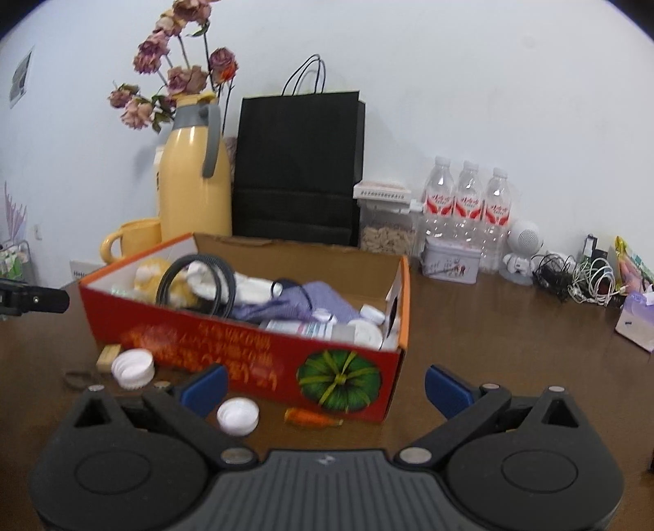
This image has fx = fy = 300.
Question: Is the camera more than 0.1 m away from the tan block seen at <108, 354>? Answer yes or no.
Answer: Yes

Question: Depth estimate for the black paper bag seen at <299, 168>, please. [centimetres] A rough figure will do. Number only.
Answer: 54

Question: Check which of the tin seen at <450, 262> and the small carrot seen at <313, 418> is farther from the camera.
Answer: tin

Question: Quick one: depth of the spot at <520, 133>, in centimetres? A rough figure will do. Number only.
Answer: 49

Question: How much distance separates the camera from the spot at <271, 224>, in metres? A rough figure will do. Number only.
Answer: 0.59

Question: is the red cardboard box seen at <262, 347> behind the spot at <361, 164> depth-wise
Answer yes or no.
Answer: No

